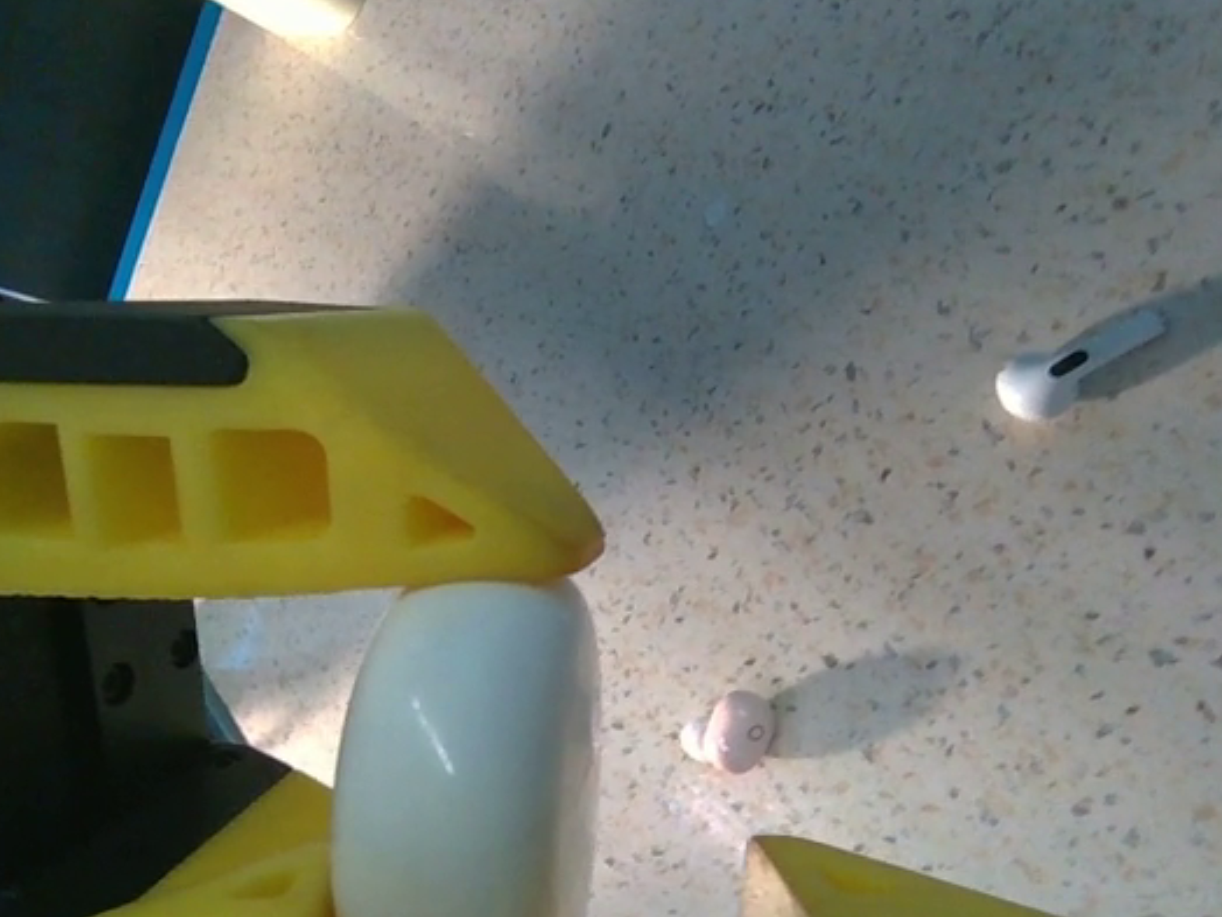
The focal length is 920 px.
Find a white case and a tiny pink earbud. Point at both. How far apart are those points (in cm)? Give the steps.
White case: at (467, 815), depth ≈ 7.2 cm
Tiny pink earbud: at (738, 729), depth ≈ 23.0 cm
Offset in the image plane ≈ 6.0 cm
Depth offset = 23.0 − 7.2 = 15.8 cm
Distance = √(offset in the image plane² + depth offset²) = √(6.0² + 15.8²) = 16.9 cm
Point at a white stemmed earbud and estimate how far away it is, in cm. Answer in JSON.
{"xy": [1073, 365], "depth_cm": 18.7}
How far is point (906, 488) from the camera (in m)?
0.22
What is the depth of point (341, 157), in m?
0.44
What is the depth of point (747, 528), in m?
0.25
